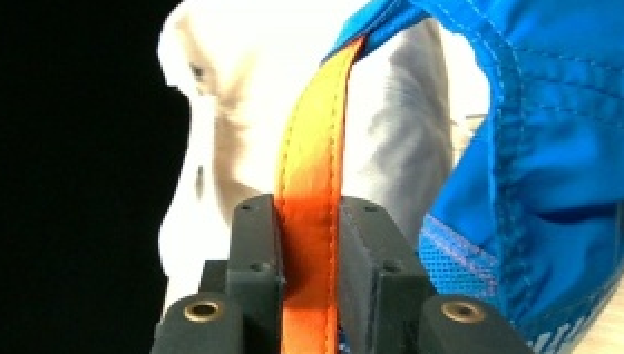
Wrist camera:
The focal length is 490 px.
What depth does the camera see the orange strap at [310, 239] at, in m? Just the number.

0.120

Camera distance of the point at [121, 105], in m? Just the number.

1.192

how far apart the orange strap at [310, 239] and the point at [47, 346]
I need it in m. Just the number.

1.215

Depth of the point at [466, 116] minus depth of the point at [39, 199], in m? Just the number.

-0.677

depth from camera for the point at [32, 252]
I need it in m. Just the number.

1.053

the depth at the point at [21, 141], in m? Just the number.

1.031

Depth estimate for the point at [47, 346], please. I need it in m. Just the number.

1.081

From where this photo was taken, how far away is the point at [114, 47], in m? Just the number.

1.177

